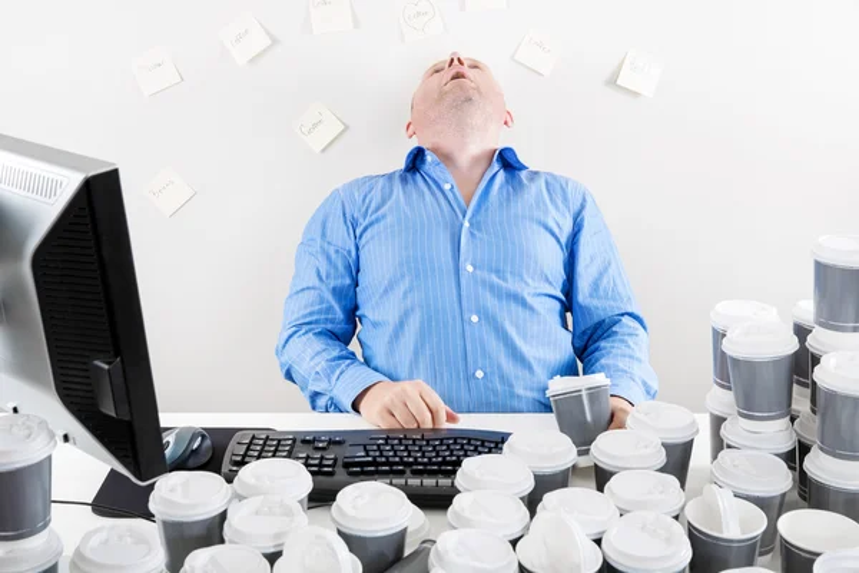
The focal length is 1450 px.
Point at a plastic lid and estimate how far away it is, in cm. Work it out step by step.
Position in the image: (262, 522)
Endpoints: (224, 529), (305, 514)
Apparent span = √((305 − 224)² + (529 − 514)²) = 82 px
Physical span ≈ 8.9 cm
Depth = focal length × physical span / apparent span = 1450 × 8.9 / 82 = 157.4 cm
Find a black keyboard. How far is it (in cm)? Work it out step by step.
Position in the image: (370, 457)
Endpoints: (226, 454), (498, 451)
Apparent span = √((498 − 226)² + (454 − 451)²) = 272 px
Physical span ≈ 35.1 cm
Depth = focal length × physical span / apparent span = 1450 × 35.1 / 272 = 187.1 cm
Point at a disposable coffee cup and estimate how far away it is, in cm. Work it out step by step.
Position in the image: (762, 373)
Endpoints: (758, 323), (766, 430)
Apparent span = √((766 − 758)² + (430 − 323)²) = 107 px
Physical span ≈ 13.1 cm
Depth = focal length × physical span / apparent span = 1450 × 13.1 / 107 = 177.5 cm
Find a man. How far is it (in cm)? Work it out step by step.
Position in the image: (458, 277)
Endpoints: (289, 294), (619, 265)
Apparent span = √((619 − 289)² + (294 − 265)²) = 331 px
Physical span ≈ 57.9 cm
Depth = focal length × physical span / apparent span = 1450 × 57.9 / 331 = 253.6 cm
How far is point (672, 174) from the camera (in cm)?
284.5
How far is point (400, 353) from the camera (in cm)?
251.1
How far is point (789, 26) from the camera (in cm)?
274.6
